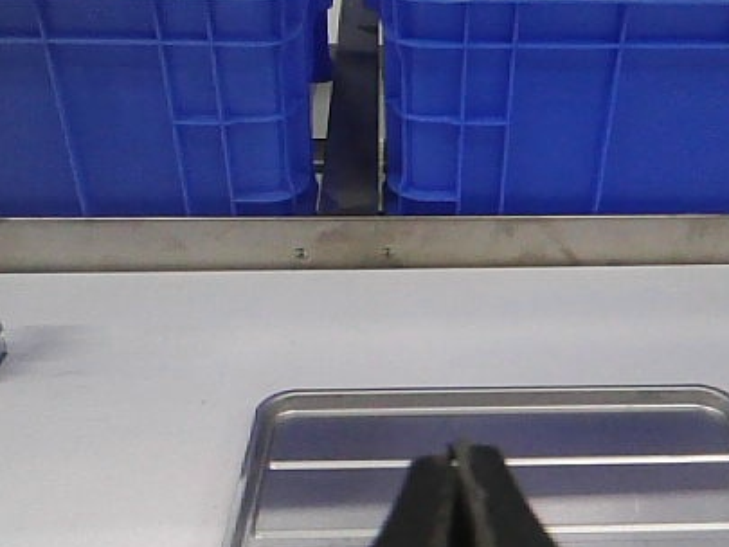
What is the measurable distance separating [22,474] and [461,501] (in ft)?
1.188

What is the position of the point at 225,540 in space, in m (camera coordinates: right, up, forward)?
(-0.055, -0.108, 0.365)

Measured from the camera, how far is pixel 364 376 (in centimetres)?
47.4

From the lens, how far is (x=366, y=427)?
0.432 metres

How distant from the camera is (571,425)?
0.427 m

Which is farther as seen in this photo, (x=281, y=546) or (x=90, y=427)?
(x=90, y=427)

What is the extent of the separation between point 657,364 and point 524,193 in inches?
6.01

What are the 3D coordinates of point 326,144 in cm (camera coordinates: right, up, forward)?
(-2.8, 9.6, 66.6)

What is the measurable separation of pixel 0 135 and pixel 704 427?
0.437 meters

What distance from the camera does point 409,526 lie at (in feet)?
0.302

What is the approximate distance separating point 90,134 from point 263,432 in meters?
0.238

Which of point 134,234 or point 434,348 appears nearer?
point 434,348

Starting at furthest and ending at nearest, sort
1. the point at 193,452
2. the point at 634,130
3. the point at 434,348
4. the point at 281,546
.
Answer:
the point at 634,130, the point at 434,348, the point at 193,452, the point at 281,546

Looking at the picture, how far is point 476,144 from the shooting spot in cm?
55.5

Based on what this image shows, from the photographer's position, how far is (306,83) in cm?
56.8

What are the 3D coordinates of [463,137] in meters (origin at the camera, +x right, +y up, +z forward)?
(0.062, 0.085, 0.552)

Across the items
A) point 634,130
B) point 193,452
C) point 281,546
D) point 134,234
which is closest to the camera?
point 281,546

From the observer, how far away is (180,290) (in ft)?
1.860

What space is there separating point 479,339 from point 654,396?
0.107 m

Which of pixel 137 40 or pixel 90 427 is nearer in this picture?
pixel 90 427

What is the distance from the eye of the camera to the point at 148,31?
1.694ft

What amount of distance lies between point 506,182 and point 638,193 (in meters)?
0.088

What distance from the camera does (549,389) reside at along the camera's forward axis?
0.440m
